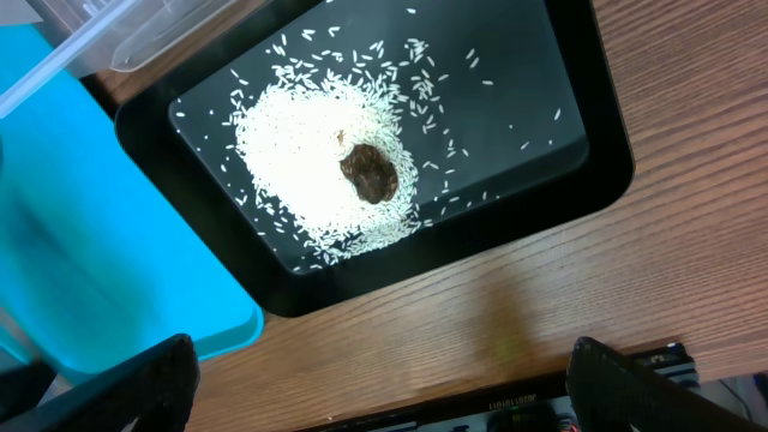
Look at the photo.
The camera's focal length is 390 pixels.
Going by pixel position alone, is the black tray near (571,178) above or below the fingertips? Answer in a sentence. In the image, the black tray near (571,178) is above the fingertips.
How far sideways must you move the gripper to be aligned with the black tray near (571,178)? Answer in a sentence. The lateral offset of the black tray near (571,178) from the gripper fingertips is 12.6 cm right.
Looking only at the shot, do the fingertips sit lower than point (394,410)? No.
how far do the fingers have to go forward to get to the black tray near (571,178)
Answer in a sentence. The remaining forward travel before the fingers are even with the black tray near (571,178) is 17.3 cm.
